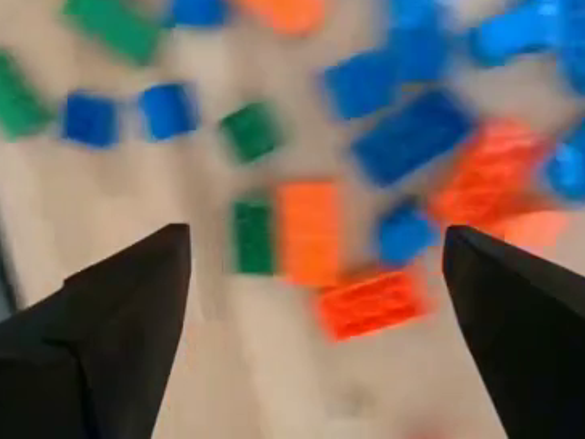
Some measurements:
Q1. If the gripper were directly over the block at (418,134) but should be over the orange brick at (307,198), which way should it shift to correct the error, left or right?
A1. left

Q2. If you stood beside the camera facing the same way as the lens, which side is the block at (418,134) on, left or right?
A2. right

